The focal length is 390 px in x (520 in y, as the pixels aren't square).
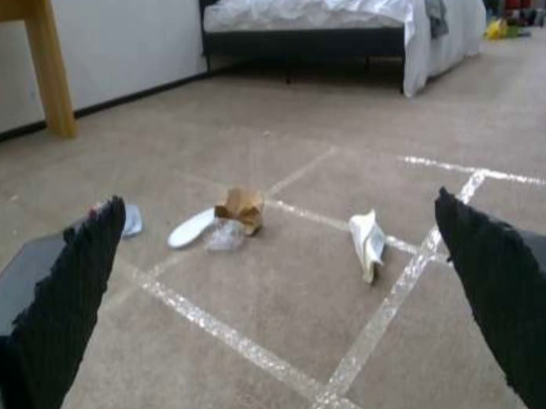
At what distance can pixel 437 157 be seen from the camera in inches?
66.53

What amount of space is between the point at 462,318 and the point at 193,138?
65.36 inches

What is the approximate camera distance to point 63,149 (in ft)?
7.301

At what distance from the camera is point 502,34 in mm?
4328

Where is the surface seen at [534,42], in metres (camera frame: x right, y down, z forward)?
(2.533, -1.183, 3.867)

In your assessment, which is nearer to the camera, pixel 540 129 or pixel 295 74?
pixel 540 129

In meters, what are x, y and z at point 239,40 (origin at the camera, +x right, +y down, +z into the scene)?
(-0.304, -1.111, 3.459)

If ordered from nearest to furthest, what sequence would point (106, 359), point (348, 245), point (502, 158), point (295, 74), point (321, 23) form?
point (106, 359), point (348, 245), point (502, 158), point (321, 23), point (295, 74)

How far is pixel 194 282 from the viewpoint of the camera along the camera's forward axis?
107.4 centimetres

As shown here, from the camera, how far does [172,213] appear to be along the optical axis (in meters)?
1.435

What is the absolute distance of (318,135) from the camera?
2050 millimetres

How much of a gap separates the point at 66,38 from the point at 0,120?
63.4 centimetres

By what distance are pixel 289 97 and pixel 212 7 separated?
53.65 inches

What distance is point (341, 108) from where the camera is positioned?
2456 millimetres

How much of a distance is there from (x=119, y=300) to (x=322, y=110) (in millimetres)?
1726

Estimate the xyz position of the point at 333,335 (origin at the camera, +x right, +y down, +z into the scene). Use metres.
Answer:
(0.138, 0.223, 0.879)

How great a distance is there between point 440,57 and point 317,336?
250.7cm

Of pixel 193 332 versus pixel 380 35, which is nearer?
pixel 193 332

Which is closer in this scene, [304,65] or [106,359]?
[106,359]

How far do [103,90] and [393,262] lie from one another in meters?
2.634

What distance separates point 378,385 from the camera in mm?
759

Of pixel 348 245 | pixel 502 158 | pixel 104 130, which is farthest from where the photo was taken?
pixel 104 130

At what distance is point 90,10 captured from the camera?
9.231 ft
